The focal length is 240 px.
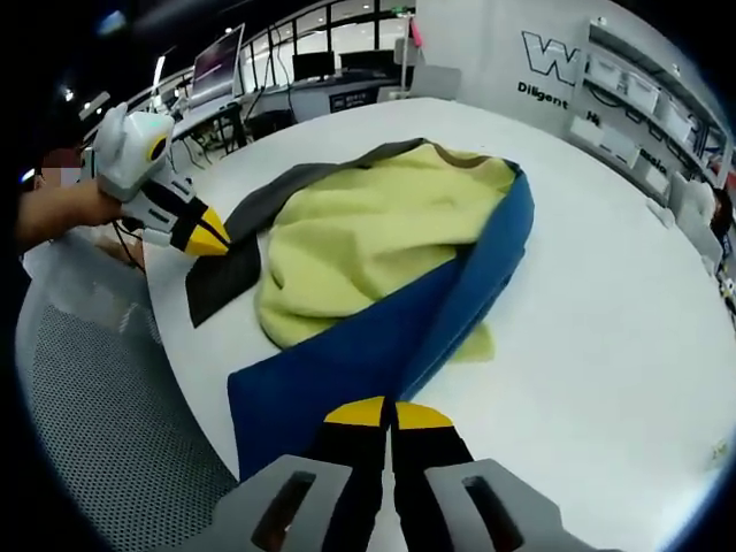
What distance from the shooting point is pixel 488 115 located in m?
0.683

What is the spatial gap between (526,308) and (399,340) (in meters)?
0.112

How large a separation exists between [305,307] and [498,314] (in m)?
0.144

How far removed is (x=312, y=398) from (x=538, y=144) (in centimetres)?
78.8

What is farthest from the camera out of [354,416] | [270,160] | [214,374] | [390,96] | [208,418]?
[390,96]

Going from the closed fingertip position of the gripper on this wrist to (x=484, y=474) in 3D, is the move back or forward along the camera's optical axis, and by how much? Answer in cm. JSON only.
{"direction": "back", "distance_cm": 8.0}

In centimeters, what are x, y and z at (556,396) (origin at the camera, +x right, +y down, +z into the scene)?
(12.7, 7.9, 12.9)

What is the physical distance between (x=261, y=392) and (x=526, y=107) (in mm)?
2820

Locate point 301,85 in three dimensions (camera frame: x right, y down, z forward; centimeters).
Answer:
(-82.4, -209.7, 176.5)

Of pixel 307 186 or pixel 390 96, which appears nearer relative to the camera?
pixel 307 186

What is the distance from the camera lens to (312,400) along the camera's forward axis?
13.4cm

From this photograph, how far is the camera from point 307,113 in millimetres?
1784

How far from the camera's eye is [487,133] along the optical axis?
48.7 cm

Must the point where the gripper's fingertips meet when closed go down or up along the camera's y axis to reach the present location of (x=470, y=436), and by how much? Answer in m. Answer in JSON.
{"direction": "down", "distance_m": 0.036}

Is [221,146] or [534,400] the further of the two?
[221,146]

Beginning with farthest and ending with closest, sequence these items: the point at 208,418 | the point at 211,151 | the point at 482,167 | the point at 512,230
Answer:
the point at 211,151 > the point at 482,167 > the point at 512,230 > the point at 208,418

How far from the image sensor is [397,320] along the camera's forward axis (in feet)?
0.541

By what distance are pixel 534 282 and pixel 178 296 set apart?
0.353 meters

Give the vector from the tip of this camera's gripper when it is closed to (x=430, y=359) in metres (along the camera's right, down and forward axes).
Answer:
(0.017, -0.013, 0.007)

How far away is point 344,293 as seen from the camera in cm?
17.2

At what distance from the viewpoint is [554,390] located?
13.2 cm

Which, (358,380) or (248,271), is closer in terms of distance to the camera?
(358,380)

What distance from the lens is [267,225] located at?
0.789 ft

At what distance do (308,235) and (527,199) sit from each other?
21.9 cm

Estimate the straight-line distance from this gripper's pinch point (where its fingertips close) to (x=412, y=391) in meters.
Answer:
0.015

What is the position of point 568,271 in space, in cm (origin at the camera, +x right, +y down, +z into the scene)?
(19.9, -1.6, 20.1)

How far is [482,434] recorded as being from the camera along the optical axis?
12.1 centimetres
